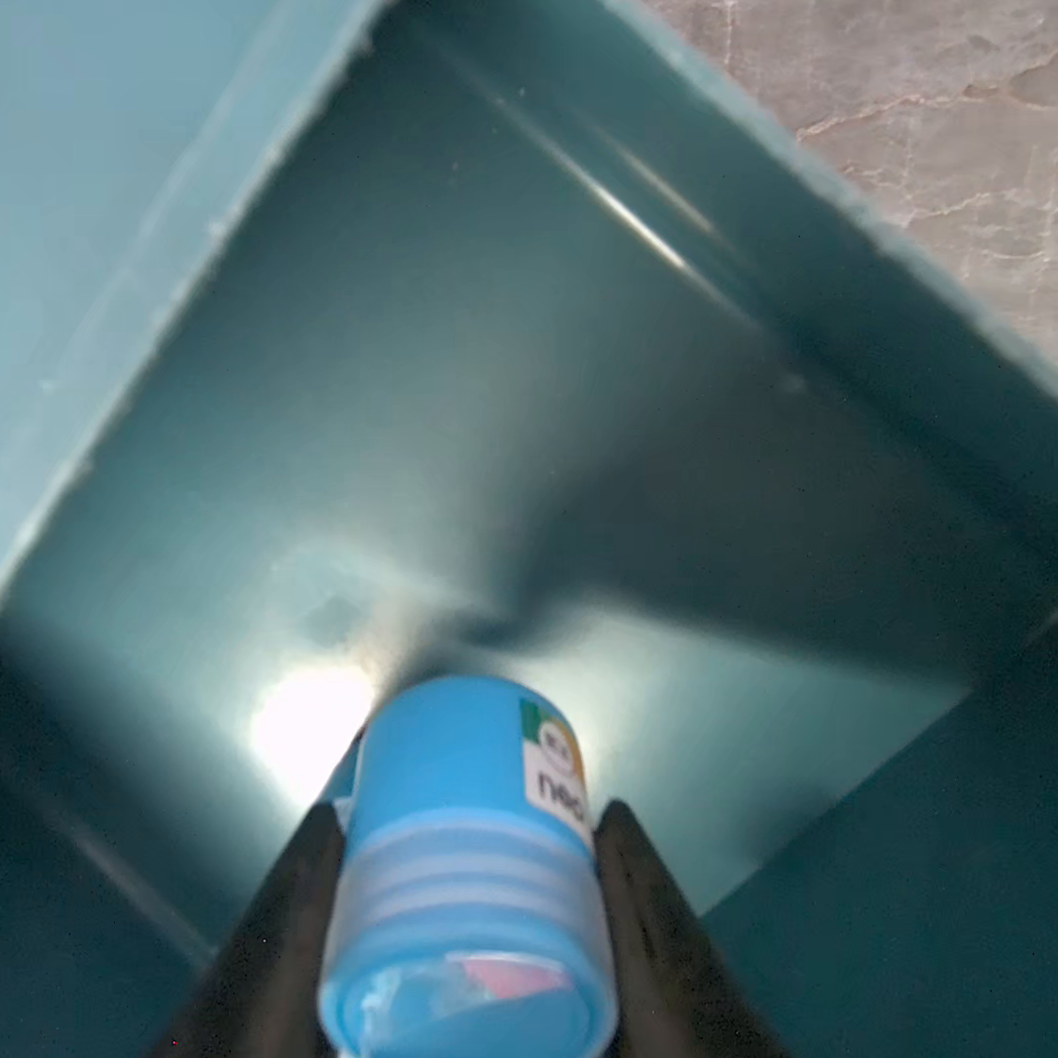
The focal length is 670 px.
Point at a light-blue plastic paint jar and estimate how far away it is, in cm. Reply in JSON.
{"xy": [465, 956], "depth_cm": 6.6}
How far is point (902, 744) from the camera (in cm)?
11.7
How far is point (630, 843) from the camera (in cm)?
8.7
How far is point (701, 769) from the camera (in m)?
0.125
